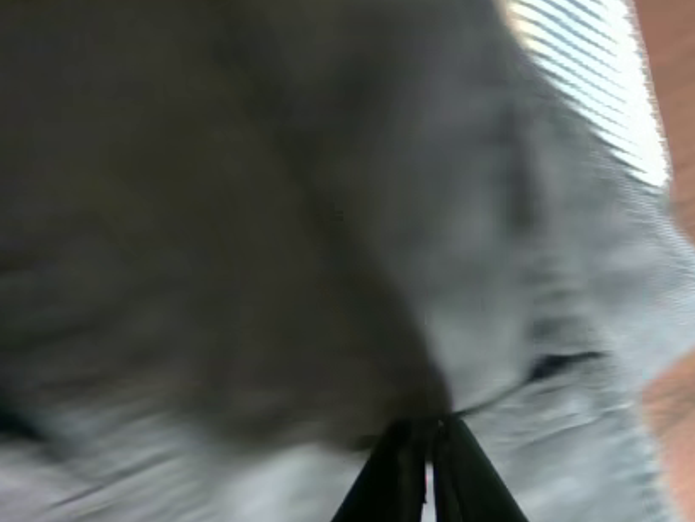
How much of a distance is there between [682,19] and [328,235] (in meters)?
0.100

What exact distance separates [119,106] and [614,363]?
14.4 cm

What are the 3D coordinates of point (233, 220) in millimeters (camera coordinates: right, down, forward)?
(-25, -9, 130)

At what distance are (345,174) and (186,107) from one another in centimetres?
3.6

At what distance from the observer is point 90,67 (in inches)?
4.56

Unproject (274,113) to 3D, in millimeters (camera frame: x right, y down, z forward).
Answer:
(-16, -32, 123)

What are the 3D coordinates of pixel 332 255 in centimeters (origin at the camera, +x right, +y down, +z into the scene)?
(-0.3, -0.1, 13.6)

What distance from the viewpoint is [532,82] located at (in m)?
0.127

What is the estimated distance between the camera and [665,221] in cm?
14.0

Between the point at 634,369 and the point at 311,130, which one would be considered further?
the point at 634,369

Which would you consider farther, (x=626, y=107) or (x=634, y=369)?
(x=634, y=369)

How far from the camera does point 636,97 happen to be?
12.9 cm

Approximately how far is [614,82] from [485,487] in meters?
0.108

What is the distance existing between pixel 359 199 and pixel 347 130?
0.054ft

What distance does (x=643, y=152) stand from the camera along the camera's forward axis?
134 mm

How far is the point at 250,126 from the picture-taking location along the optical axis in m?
0.124

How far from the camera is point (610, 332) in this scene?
0.153 m

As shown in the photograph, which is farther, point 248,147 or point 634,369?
point 634,369

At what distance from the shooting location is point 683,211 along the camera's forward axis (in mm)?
138

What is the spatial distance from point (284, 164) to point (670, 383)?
0.427ft

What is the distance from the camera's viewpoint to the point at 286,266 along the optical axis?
135mm
